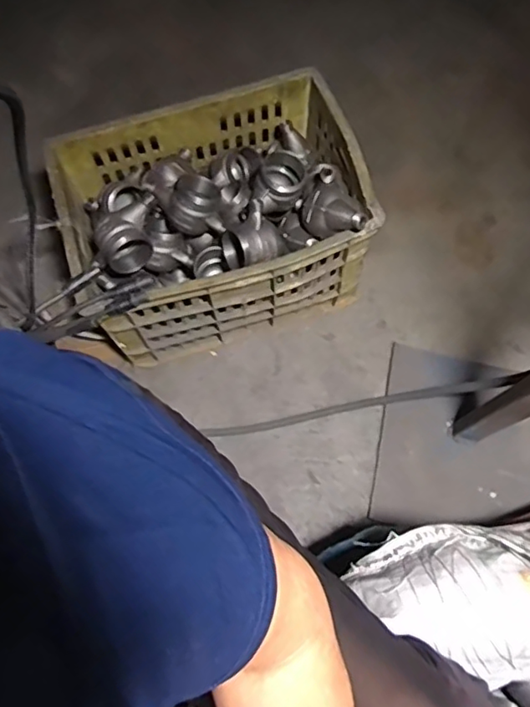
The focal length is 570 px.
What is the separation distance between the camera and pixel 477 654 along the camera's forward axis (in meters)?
0.563

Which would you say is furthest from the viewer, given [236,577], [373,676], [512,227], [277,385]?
[512,227]

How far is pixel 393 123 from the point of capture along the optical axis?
54.71 inches

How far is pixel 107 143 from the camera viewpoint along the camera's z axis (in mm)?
971

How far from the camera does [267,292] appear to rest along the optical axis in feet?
3.113

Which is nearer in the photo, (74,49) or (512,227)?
(512,227)

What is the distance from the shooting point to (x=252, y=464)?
41.93 inches

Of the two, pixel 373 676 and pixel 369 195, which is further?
pixel 369 195

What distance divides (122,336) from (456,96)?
997 mm

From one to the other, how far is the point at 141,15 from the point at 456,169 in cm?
92.7

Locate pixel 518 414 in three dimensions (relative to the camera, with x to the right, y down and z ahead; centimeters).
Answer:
(37.7, 9.1, 84.2)

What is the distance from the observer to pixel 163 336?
1032 millimetres

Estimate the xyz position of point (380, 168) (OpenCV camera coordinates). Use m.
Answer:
(0.271, -0.433, 1.324)

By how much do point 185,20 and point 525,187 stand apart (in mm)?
986

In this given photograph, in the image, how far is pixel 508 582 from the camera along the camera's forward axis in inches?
22.55

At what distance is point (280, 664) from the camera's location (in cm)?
33.7

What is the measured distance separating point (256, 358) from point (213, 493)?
910 millimetres

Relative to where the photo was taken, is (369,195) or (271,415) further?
(271,415)

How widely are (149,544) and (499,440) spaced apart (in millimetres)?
1002

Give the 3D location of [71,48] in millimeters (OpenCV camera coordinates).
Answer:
(-513, -809, 1501)

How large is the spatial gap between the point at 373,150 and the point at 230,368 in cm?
64.9

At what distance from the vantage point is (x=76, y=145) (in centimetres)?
95.2

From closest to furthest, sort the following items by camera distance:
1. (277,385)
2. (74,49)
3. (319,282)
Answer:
(319,282) → (277,385) → (74,49)
